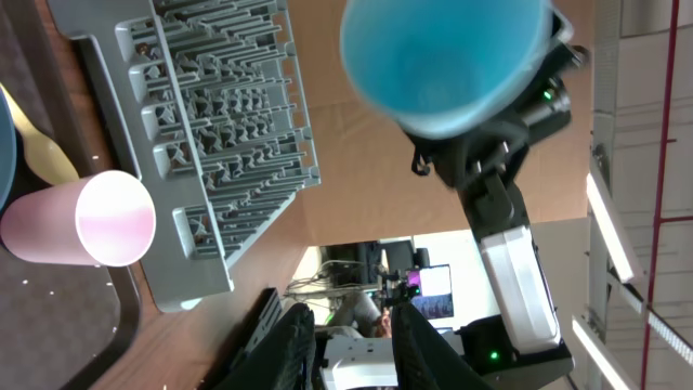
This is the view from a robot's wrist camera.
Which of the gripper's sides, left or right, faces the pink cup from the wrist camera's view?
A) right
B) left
B
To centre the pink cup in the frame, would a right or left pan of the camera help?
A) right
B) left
B
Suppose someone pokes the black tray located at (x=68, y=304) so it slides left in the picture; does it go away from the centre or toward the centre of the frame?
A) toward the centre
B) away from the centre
B
